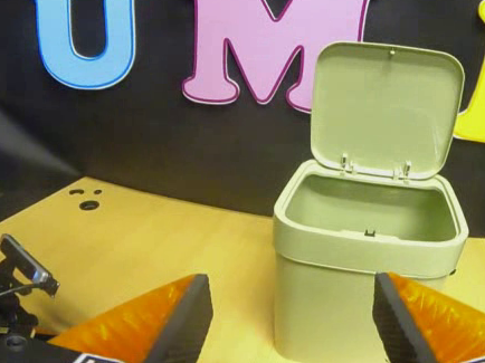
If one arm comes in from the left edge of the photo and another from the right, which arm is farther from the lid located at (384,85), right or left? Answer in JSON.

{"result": "left"}

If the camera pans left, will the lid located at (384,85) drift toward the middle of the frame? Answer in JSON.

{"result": "no"}

